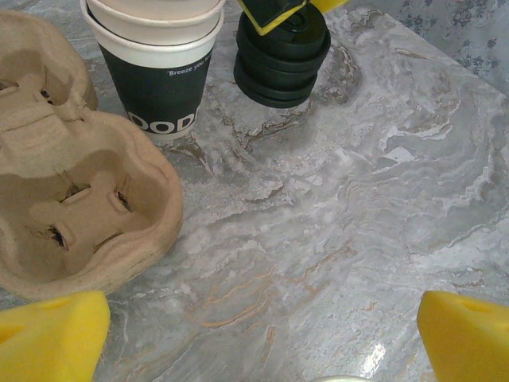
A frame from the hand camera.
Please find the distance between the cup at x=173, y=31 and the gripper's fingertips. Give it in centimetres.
16.2 cm

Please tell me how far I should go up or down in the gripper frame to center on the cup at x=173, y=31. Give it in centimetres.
up: 7.8 cm

